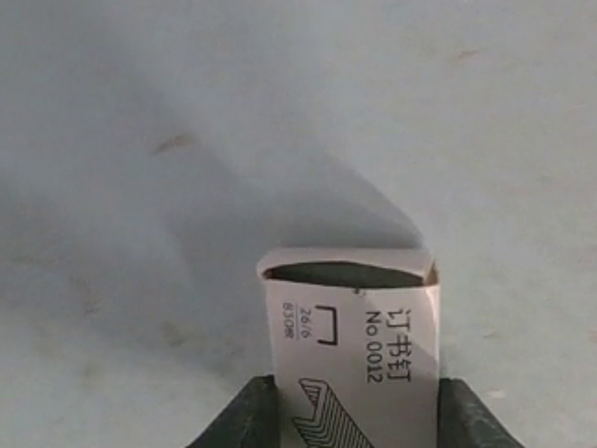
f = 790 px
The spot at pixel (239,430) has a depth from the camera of 11.0 cm.
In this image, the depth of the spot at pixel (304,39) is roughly 13.8 cm.
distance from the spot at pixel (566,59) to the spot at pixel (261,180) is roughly 5.7 cm
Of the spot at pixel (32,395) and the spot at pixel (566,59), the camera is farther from the spot at pixel (32,395).
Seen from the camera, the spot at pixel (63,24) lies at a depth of 14.5 cm.
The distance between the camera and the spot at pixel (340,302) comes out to 13.0 cm.
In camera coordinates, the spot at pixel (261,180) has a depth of 14.5 cm.
